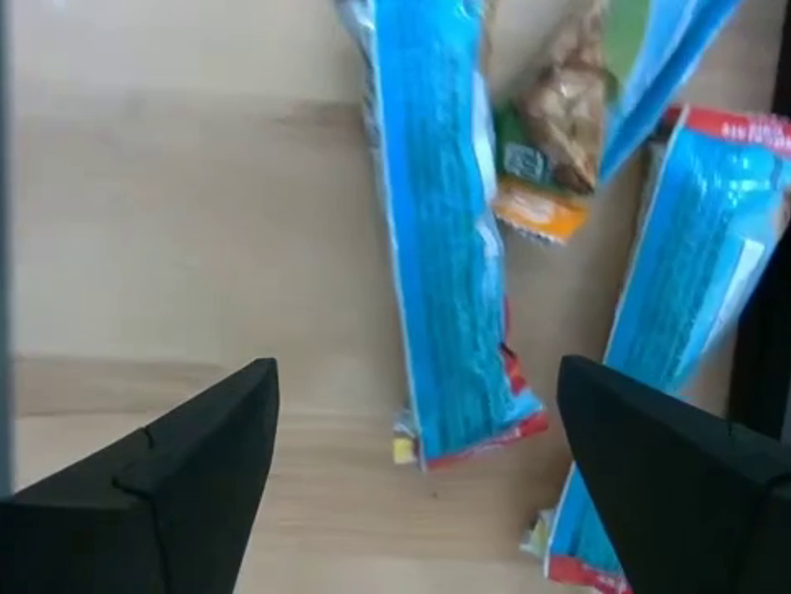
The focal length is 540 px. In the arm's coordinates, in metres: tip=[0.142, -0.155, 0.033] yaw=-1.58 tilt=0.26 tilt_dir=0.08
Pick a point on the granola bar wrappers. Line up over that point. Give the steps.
Granola bar wrappers: at (444, 248)
Going straight down, the gripper lands at: (428, 363)
Gap right in the image ~ 0.003 m
Gap up in the image ~ 0.027 m
Image right, in the arm's axes = (cos(yaw), sin(yaw)) = (cos(-1.58), sin(-1.58)) = (-0.009, -1.000)
Image up, in the arm's axes = (-sin(yaw), cos(yaw)) = (1.000, -0.009)
Move = gap right * image right + gap up * image up = 0.003 * (-0.009, -1.000) + 0.027 * (1.000, -0.009) = (0.027, -0.003) m
Goal = tip + move = (0.142, -0.155) + (0.027, -0.003) = (0.169, -0.158) m
Length of the move = sqrt(0.027**2 + (-0.003)**2) = 0.027 m
Lined up to begin with (within 0.02 m)? 0.027 >= 0.02, so no
